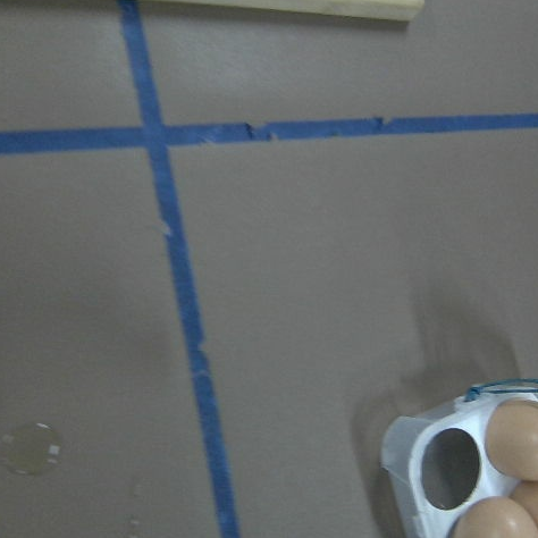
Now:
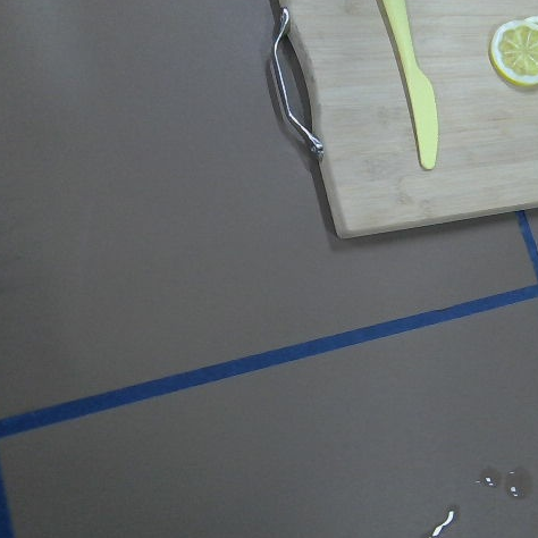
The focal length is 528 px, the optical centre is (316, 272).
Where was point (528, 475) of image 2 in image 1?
[57, 437]
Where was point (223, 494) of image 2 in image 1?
out of view
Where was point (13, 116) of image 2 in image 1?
out of view
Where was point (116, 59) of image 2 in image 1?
out of view
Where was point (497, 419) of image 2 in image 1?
[6, 342]
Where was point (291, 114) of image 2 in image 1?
out of view
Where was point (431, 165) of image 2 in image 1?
out of view
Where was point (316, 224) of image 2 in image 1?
out of view
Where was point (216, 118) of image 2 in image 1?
out of view
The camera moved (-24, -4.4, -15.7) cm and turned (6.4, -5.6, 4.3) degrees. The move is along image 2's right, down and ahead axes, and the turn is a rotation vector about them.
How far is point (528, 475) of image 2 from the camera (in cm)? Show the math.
Same point in image 1: (57, 437)
Lens distortion: small
Corrected for the turn = (57, 437) rotated by (-6.4, 5.6, -4.3) degrees = (124, 513)
Disparity in x = 124 - 528 = -404 px
Pixels from centre = 124 - 316 = -192 px
Depth = (focal length * move right - pixels from centre * move ahead) / disparity = (528 * (-24) - (-192) * (-15.7)) / (-404) = (-12672 - 3014.4) / (-404) = -15686.4 / (-404) = 38.8 cm
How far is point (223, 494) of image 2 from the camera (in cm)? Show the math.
Same point in image 1: out of view, so can't triangulate
Depth by eye ~ 32.2 cm
